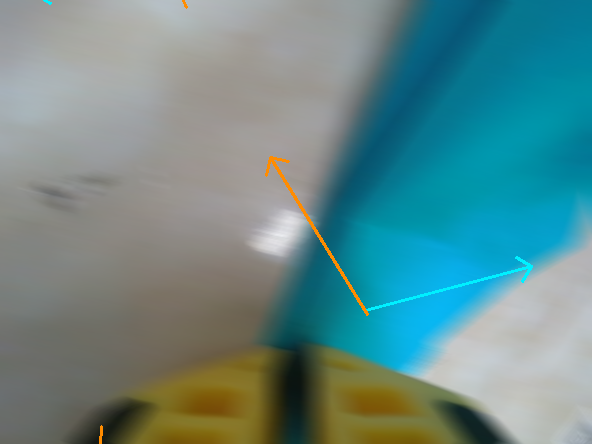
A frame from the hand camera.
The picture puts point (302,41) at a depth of 0.08 m.
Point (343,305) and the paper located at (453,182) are 0.04 m apart.
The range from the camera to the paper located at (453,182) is 0.09 m.
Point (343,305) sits 0.09 m from the camera.
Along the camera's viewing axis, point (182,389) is 0.07 m out.
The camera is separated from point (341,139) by 0.09 m.
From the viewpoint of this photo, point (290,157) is 0.08 m away.
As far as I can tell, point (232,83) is 0.07 m from the camera.
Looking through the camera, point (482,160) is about 0.09 m away.
